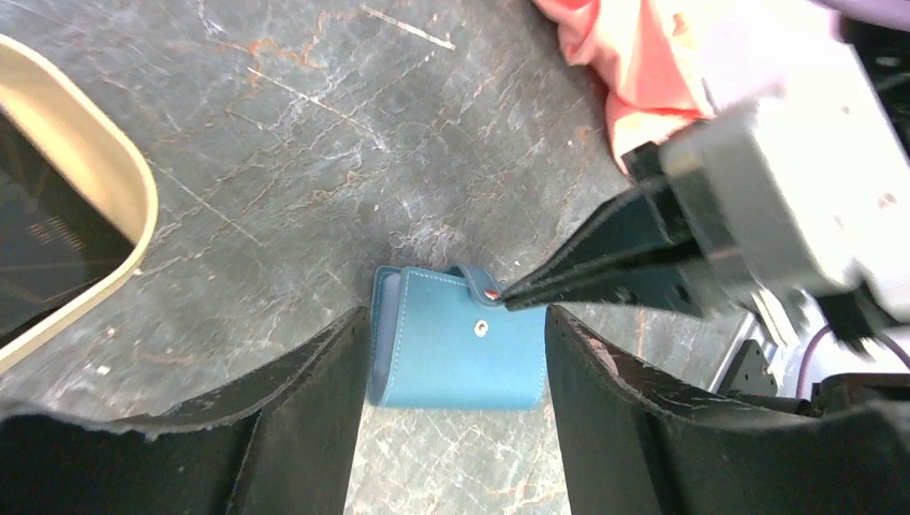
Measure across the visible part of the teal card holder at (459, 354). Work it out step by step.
True size ≈ 8.1 cm
Edges: (455, 409), (459, 264)
Apparent size = √((459 - 455)² + (409 - 264)²) = 145 px
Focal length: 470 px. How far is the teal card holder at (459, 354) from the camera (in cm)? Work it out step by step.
Depth = focal length · true size / apparent size = 470 · 8.1 / 145 = 26.3 cm
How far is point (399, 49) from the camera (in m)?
0.298
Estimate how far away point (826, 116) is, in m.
0.090
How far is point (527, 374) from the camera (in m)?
0.275
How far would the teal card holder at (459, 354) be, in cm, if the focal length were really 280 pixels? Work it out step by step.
Depth = focal length · true size / apparent size = 280 · 8.1 / 145 = 15.6 cm
